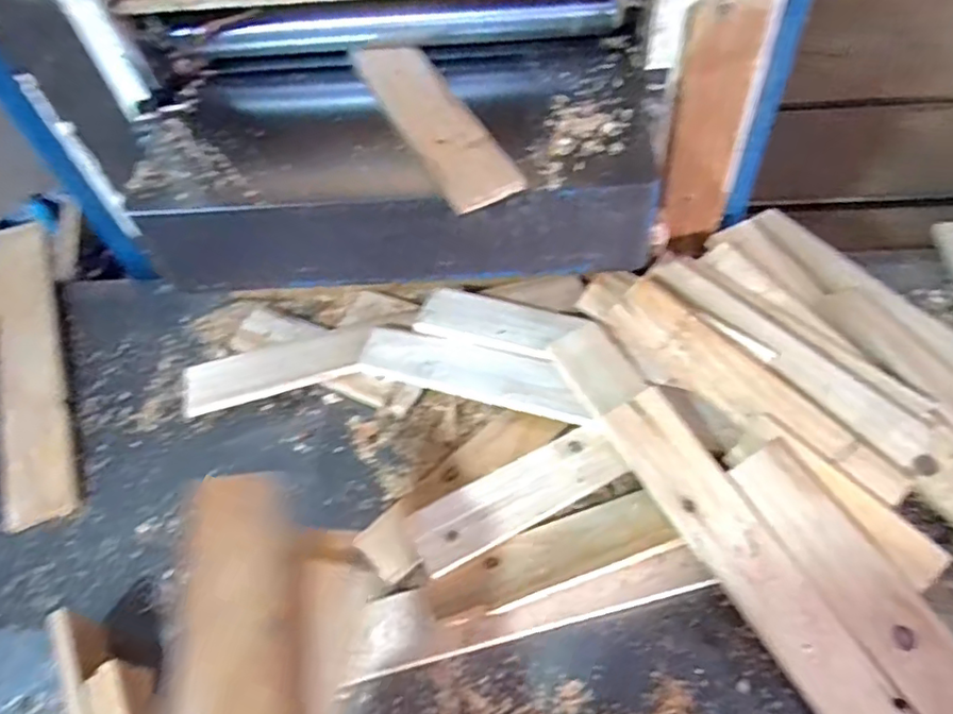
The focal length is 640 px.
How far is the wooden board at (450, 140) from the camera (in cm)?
68.2
